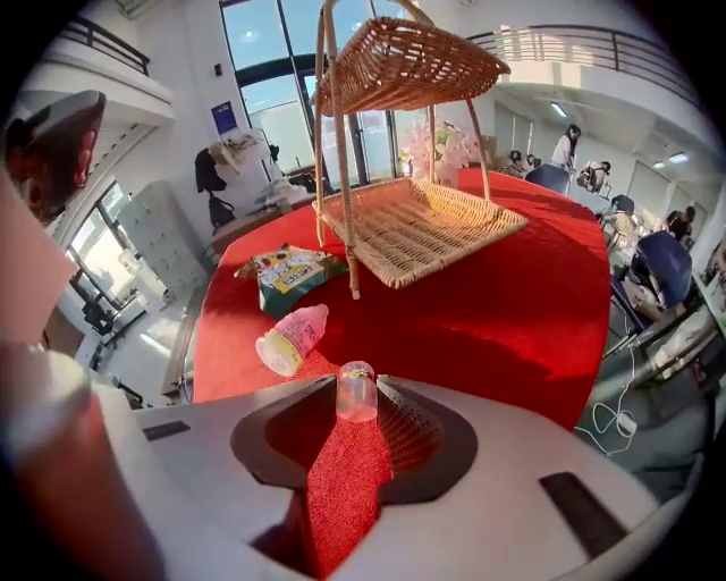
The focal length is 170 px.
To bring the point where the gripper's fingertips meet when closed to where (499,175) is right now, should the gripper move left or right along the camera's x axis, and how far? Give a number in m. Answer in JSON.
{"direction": "right", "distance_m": 0.639}

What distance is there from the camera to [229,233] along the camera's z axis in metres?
1.460

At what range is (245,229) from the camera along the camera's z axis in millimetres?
1527

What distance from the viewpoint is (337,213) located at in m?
0.282

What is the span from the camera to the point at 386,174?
313.5 cm

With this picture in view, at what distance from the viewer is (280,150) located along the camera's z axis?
2188 millimetres

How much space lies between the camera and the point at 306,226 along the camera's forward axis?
37.2 cm

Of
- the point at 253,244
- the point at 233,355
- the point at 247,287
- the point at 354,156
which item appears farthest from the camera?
the point at 354,156

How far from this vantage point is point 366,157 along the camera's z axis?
2.777 metres

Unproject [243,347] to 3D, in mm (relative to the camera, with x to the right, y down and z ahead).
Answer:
(-135, 63, 171)

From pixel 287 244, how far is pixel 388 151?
3.792 meters

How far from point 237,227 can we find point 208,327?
1.833 meters

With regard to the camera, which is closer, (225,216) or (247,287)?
(247,287)

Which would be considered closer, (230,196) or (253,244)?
(253,244)

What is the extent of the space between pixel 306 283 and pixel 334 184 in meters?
3.450

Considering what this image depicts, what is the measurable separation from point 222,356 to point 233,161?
2.662 meters

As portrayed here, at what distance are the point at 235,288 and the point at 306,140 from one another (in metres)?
3.306

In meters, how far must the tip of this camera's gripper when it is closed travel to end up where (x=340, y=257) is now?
0.193

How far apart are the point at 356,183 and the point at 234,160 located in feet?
7.162

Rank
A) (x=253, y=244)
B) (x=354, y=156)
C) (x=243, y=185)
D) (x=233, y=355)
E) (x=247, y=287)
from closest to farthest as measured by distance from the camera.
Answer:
(x=233, y=355) → (x=247, y=287) → (x=253, y=244) → (x=243, y=185) → (x=354, y=156)

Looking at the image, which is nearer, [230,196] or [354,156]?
[230,196]

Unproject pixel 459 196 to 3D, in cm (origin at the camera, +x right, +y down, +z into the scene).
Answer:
(16.2, -15.7, 23.6)

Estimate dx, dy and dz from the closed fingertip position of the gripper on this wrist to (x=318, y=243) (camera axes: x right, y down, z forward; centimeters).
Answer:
(-7.0, -14.4, 19.7)

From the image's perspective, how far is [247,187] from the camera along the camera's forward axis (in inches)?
82.29

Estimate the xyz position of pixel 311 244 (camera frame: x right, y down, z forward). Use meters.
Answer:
(-0.091, -0.090, 0.306)

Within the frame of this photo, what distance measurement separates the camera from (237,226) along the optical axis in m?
1.545
